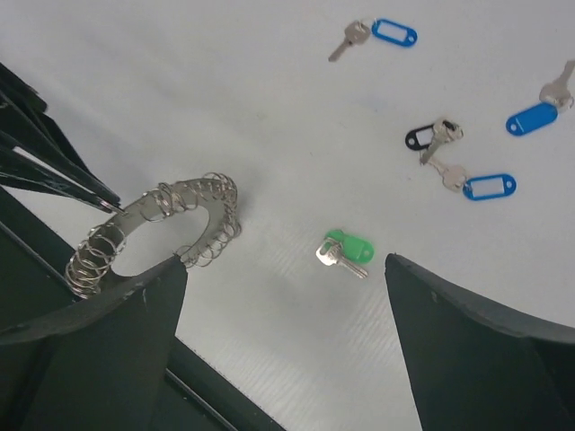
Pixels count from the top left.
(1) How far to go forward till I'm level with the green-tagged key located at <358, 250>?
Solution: Around 0.107 metres to go.
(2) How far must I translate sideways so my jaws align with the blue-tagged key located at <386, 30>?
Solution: 0.103 metres right.
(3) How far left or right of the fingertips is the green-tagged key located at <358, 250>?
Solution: From here, 0.067 metres right.
